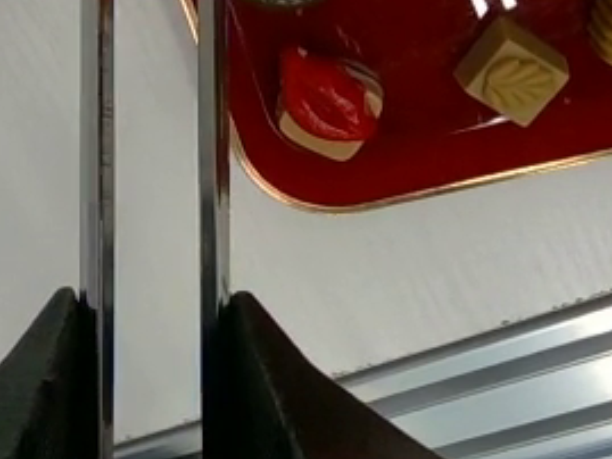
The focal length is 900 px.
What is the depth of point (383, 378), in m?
0.31
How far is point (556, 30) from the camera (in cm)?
23.9
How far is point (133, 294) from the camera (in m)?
0.31
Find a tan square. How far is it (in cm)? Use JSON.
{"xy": [510, 71], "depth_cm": 23.4}
